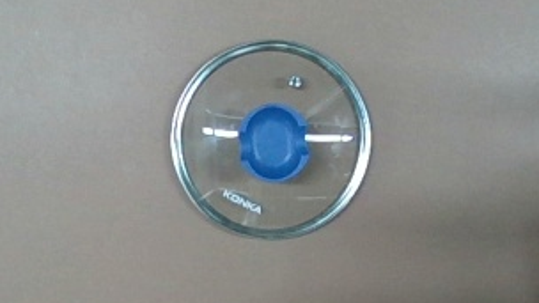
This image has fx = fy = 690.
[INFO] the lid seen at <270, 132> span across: 6.8 inches.
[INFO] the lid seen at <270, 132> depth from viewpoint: 21.5 inches.
